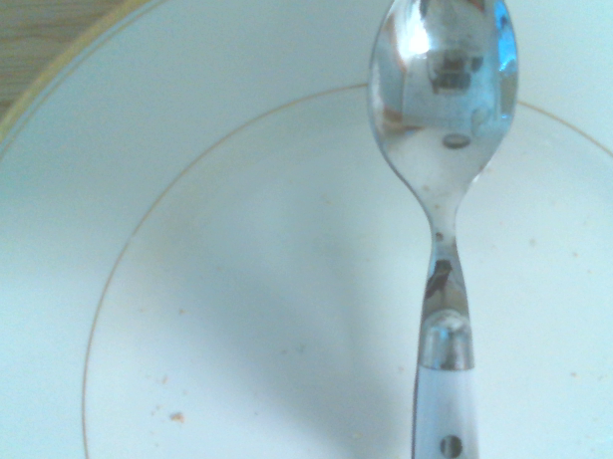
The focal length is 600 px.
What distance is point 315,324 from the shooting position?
0.628ft

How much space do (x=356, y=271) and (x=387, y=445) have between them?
5.5 centimetres

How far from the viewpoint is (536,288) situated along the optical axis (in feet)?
0.622

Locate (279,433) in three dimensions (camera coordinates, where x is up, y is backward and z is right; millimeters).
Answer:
(-63, -190, -8)

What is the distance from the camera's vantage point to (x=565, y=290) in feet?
0.622

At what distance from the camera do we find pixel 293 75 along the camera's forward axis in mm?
194

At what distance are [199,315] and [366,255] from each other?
5.6 cm

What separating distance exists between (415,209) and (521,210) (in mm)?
33

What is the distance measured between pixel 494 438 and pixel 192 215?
117mm

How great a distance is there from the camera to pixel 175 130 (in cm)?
19.3

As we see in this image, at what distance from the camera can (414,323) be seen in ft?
0.627

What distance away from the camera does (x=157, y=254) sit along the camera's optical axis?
0.634 feet

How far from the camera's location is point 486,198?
0.626 feet

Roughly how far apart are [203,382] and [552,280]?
0.373ft

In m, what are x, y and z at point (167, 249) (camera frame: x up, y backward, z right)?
(-0.006, -0.193, -0.044)

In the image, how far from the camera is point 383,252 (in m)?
0.192

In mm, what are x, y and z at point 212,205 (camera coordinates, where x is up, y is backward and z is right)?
(8, -193, -30)

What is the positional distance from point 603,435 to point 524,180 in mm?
82
